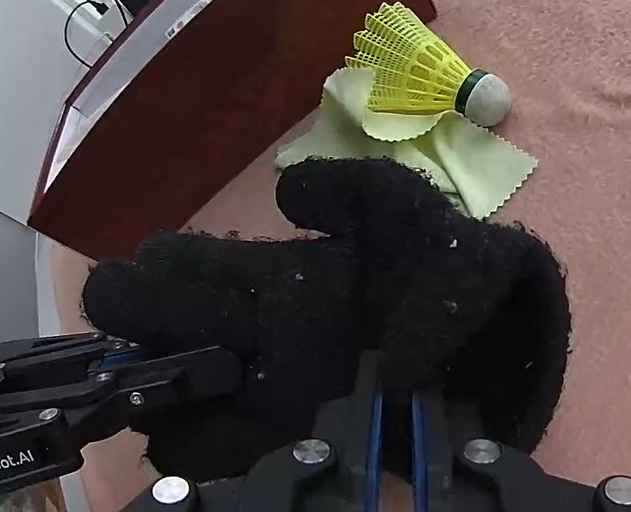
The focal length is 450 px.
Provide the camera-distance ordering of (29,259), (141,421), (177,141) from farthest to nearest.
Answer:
(29,259), (177,141), (141,421)

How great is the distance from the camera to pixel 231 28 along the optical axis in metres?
0.237

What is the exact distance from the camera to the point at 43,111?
1.836 ft

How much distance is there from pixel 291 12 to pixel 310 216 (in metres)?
0.135

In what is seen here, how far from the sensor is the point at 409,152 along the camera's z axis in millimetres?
214

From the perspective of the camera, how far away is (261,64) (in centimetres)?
26.0

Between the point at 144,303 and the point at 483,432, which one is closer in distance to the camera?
the point at 483,432

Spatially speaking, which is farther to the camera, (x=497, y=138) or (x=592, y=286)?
(x=497, y=138)

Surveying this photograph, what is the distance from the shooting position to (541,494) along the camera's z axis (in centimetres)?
6.0

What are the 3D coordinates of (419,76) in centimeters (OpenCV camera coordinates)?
(4.7, -8.5, 20.0)

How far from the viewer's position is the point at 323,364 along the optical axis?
0.493ft

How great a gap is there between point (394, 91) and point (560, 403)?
15.5 cm

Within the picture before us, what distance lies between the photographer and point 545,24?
8.10 inches

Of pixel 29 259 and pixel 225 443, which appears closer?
pixel 225 443

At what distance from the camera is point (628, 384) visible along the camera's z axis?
0.124 meters

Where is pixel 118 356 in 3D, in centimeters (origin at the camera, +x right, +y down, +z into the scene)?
(-7.7, 3.8, 16.2)

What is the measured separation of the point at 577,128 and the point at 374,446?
0.549 ft

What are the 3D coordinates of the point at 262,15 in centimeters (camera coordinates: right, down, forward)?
(-3.5, -13.7, 23.6)

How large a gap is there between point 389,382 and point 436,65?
157 millimetres

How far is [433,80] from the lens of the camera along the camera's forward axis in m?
0.198

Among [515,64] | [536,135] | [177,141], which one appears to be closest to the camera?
[536,135]

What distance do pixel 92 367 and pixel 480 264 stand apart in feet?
0.490

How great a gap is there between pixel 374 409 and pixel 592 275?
10.8cm
